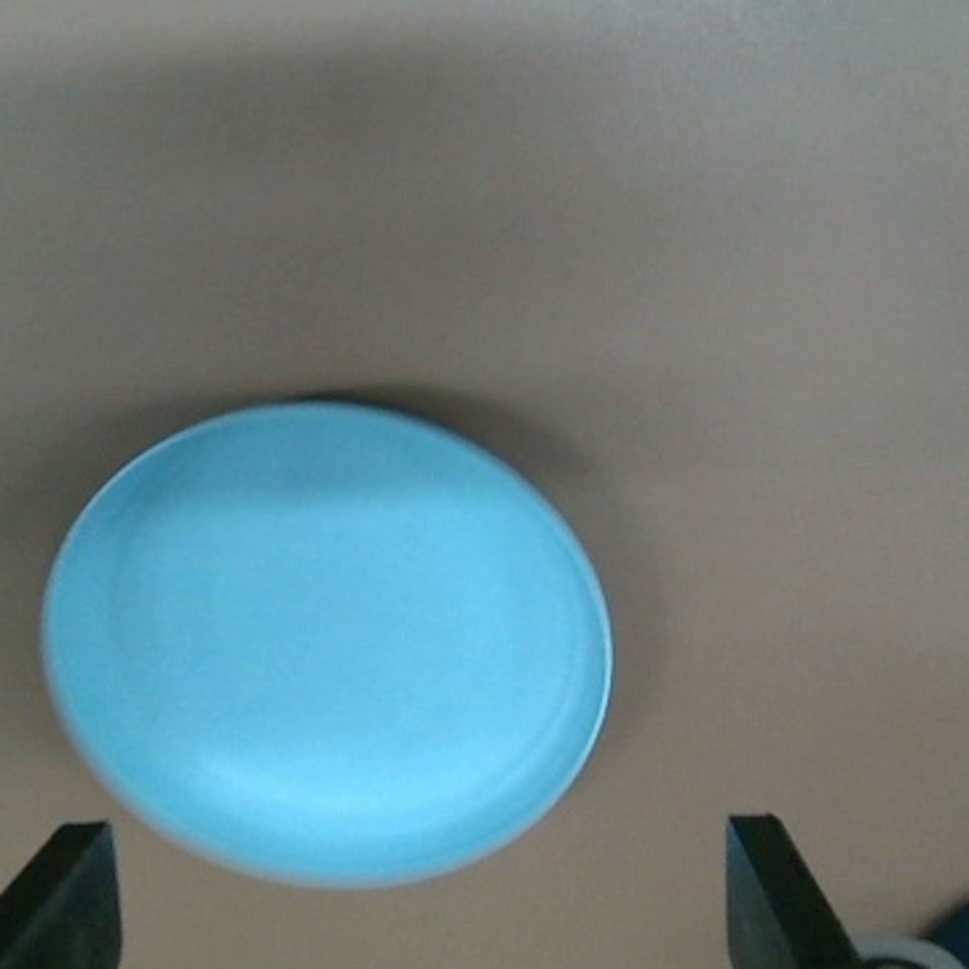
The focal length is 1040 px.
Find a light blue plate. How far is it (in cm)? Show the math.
Pixel: (330, 638)
Edge pixels: (46, 643), (608, 643)
Apparent span = 608 - 46 = 562 px
Actual span: about 20.7 cm
Depth = focal length * actual span / apparent span = 1040 * 20.7 / 562 = 38.3 cm
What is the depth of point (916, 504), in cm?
36.6
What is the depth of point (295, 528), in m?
0.372
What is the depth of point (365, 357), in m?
0.349
